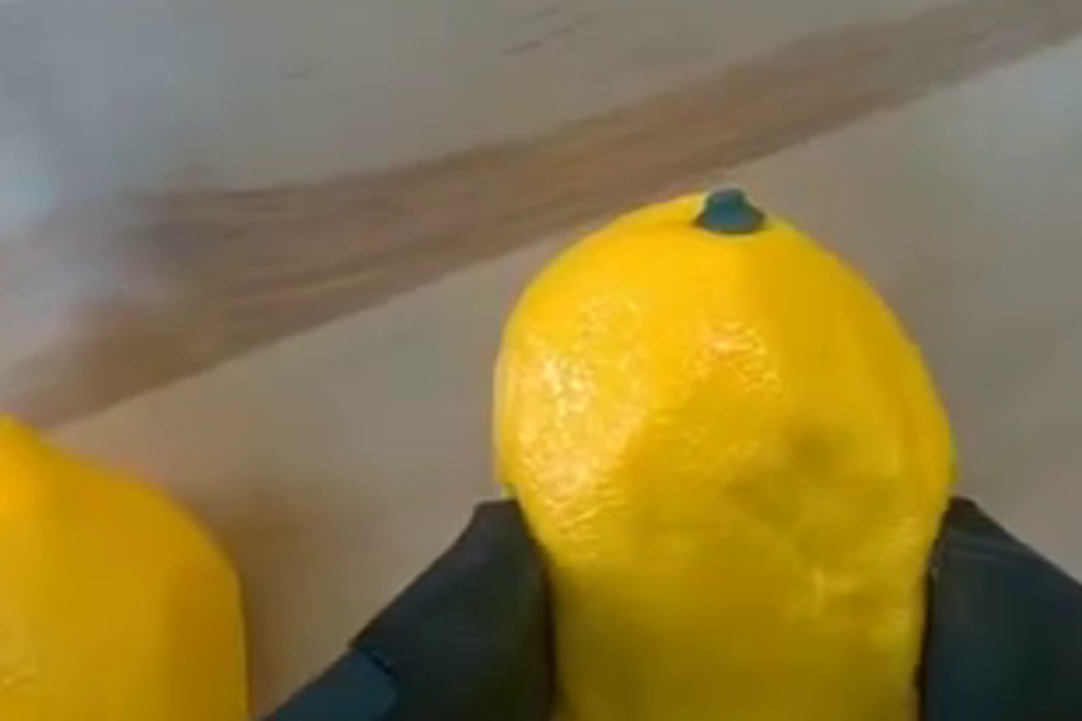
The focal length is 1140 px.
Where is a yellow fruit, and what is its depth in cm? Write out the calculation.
Pixel: (726, 456)
Endpoints: (549, 557), (946, 493)
Apparent size = sqrt((946 - 549)^2 + (557 - 493)^2) = 402 px
Physical size: about 3.4 cm
Depth = focal length * physical size / apparent size = 1140 * 3.4 / 402 = 9.6 cm
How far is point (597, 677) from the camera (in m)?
0.097
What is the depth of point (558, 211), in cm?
12.8
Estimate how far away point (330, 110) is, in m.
0.123
